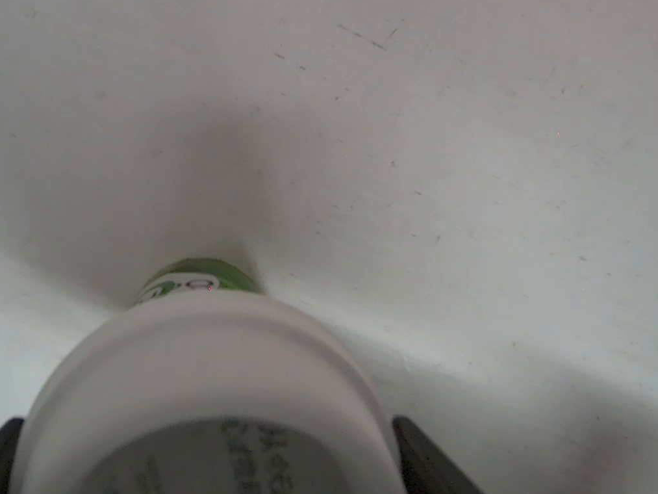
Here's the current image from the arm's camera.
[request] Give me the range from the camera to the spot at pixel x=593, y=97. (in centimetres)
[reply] About 16.2 centimetres
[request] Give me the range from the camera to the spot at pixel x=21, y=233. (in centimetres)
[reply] About 11.8 centimetres
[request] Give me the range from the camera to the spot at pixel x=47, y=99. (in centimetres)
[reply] About 11.0 centimetres
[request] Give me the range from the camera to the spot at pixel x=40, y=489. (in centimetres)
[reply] About 5.7 centimetres
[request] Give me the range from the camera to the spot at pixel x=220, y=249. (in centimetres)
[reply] About 13.9 centimetres
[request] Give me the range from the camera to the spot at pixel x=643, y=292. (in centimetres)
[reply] About 18.5 centimetres
